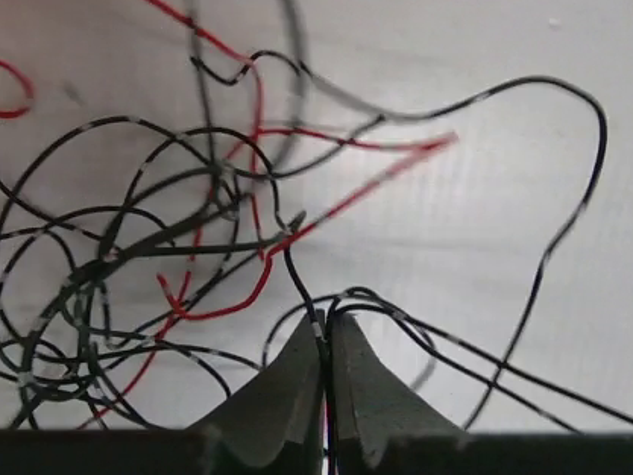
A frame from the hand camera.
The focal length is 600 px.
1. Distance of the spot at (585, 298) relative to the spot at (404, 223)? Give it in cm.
6.9 cm
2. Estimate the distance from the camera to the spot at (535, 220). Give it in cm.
18.4 cm
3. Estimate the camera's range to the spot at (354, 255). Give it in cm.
17.7 cm
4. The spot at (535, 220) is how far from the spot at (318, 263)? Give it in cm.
6.9 cm
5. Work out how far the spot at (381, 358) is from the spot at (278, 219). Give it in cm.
5.6 cm
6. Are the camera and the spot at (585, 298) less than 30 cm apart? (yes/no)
Yes
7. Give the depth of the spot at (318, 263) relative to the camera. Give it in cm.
17.6 cm
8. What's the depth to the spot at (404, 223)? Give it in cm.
17.7 cm
